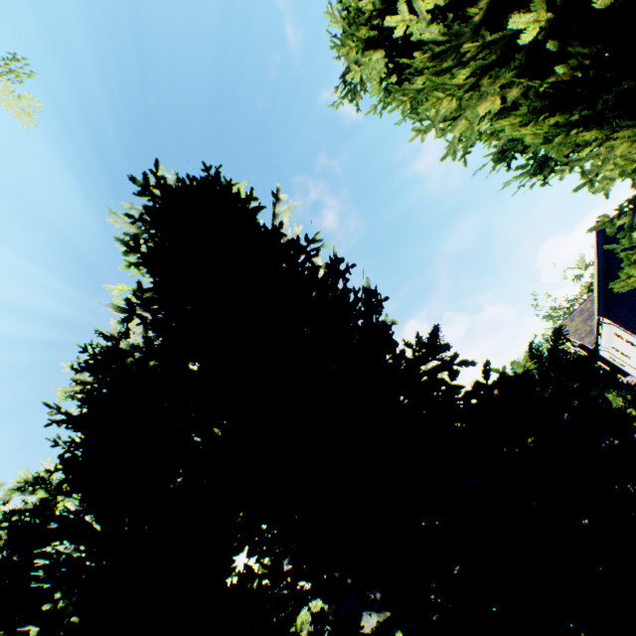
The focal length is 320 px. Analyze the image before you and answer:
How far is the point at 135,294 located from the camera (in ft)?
13.4

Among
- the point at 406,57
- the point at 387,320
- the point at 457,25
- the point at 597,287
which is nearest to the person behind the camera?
the point at 387,320

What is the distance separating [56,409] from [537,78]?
10.9 m

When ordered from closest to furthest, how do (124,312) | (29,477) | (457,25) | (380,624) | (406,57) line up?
(380,624) < (124,312) < (457,25) < (406,57) < (29,477)

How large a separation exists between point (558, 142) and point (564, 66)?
0.81 meters

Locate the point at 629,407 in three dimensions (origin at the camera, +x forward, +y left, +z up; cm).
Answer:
(4550, -4458, -1287)

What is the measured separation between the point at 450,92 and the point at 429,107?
36cm

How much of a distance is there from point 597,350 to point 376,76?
269 inches

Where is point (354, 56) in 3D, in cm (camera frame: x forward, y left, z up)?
(677, -77, 557)

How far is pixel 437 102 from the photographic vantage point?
197 inches

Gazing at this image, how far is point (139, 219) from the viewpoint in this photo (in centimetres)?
490

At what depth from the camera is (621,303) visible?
21.0 meters

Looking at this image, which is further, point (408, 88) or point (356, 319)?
point (408, 88)

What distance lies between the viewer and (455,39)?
4.60 metres

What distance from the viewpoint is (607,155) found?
4.34m

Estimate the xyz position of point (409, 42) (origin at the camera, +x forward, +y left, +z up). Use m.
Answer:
(6.51, -1.88, 5.64)

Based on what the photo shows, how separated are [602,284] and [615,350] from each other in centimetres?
906

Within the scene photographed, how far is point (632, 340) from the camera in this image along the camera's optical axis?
21250 millimetres

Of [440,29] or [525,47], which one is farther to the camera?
[440,29]

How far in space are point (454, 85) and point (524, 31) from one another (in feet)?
3.00

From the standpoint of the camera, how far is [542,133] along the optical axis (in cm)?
386

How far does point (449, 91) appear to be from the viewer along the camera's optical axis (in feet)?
17.2

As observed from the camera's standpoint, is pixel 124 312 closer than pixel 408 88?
Yes
